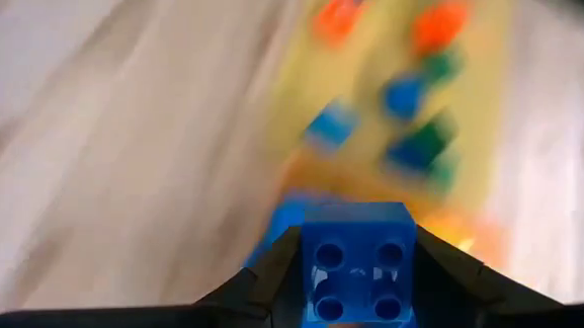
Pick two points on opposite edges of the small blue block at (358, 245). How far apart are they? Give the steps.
Real size ≈ 3.3 cm
Endpoints: (358, 203), (358, 321)
Size in pixels = 321 − 203 = 118 px
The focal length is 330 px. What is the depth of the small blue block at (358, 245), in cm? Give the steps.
Depth = focal length × real size / size in pixels = 330 × 3.3 / 118 = 9.2 cm
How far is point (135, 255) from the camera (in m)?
0.223
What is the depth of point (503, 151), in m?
0.361
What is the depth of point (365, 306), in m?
0.091
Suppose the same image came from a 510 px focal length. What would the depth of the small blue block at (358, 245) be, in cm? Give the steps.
Depth = focal length × real size / size in pixels = 510 × 3.3 / 118 = 14.3 cm
